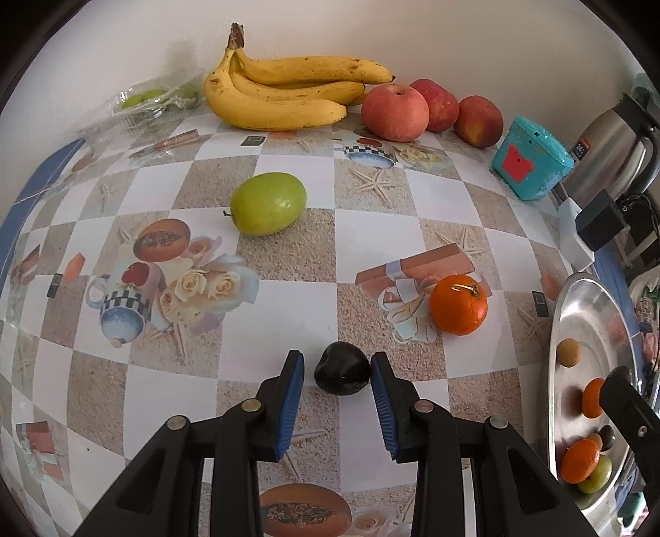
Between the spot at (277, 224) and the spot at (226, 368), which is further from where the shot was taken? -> the spot at (277, 224)
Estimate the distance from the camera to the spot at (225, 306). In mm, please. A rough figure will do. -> roughly 140 millimetres
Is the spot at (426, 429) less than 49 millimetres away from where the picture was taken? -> no
